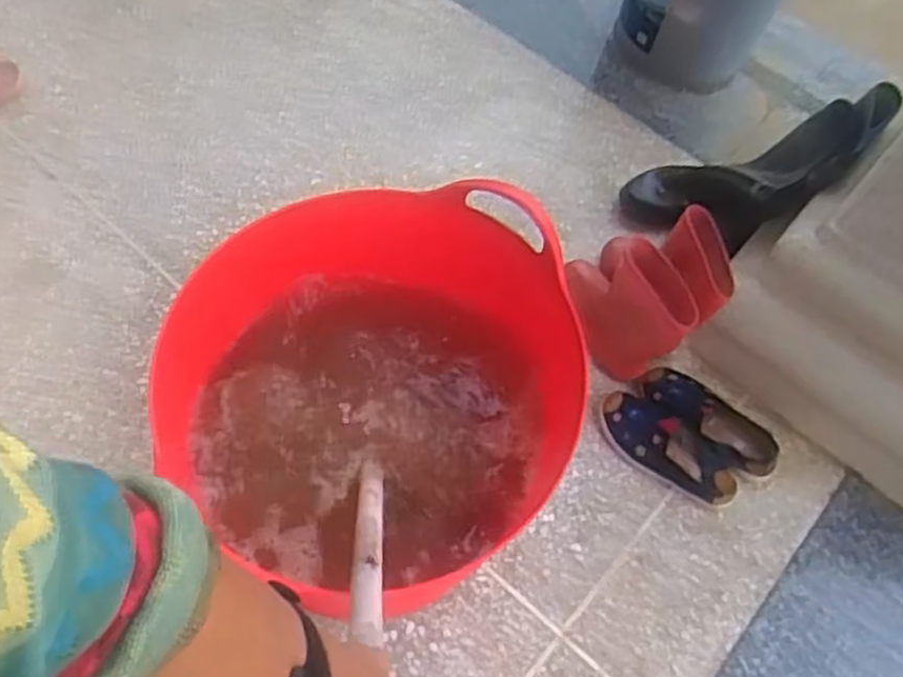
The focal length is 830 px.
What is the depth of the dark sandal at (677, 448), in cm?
125.6
